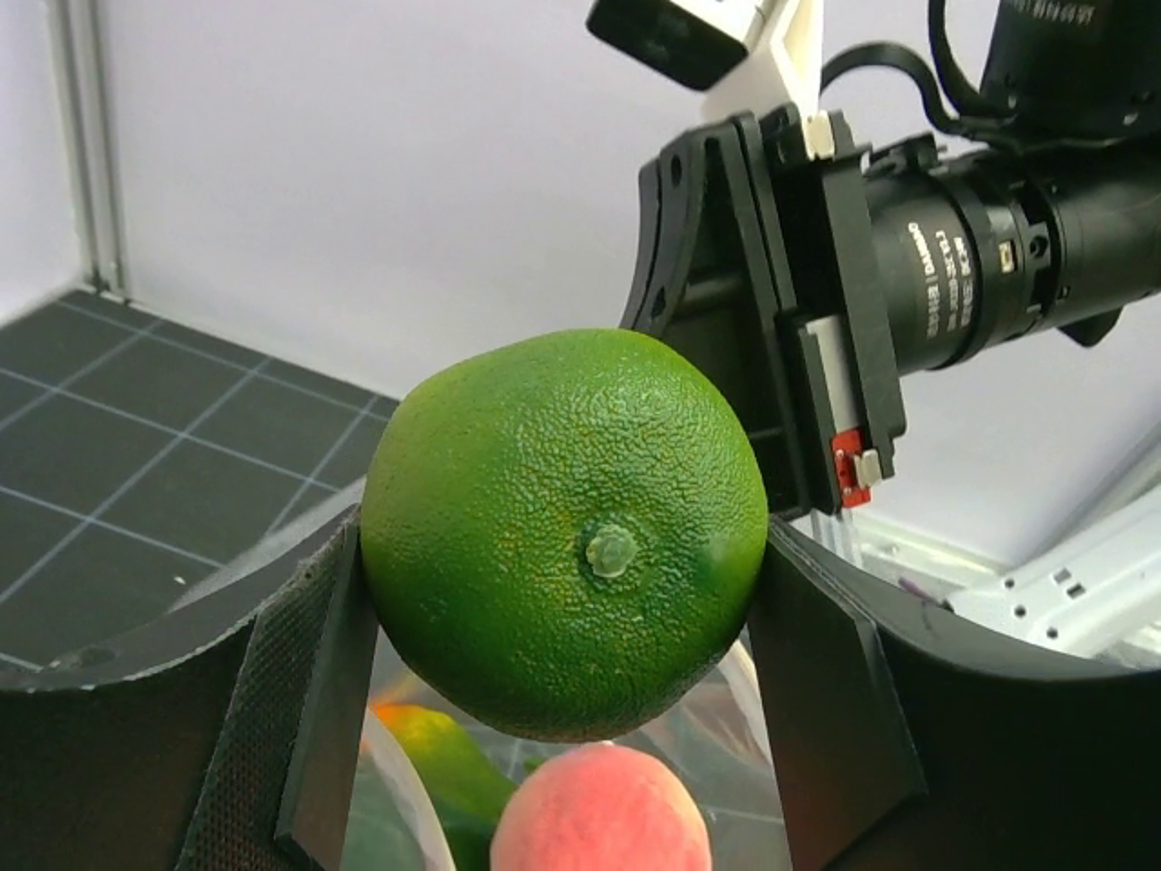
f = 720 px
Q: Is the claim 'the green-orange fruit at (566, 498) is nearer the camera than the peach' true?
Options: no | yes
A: yes
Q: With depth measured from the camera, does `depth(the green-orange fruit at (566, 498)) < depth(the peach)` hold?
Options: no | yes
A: yes
